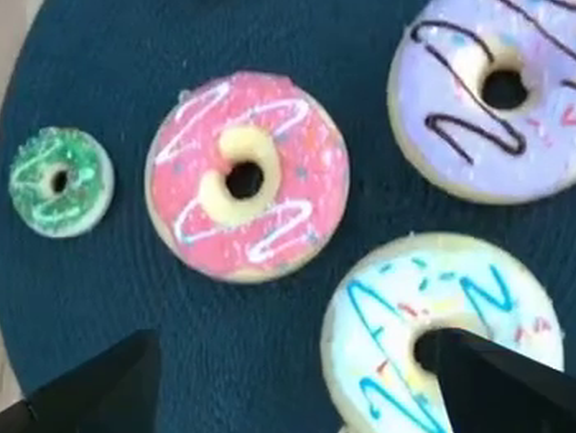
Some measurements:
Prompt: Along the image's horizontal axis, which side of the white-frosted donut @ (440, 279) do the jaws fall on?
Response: left

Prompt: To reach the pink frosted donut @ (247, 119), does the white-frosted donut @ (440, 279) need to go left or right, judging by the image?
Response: left

